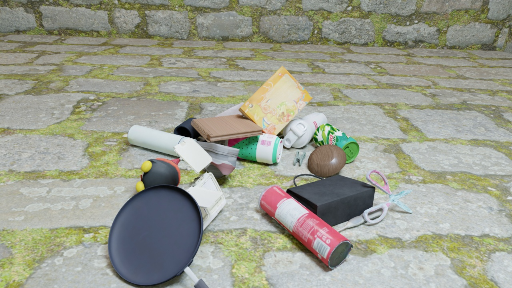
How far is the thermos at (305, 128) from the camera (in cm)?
127.0
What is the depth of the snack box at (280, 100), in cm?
119.0
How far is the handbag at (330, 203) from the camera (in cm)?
94.2
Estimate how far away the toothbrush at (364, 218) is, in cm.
86.5
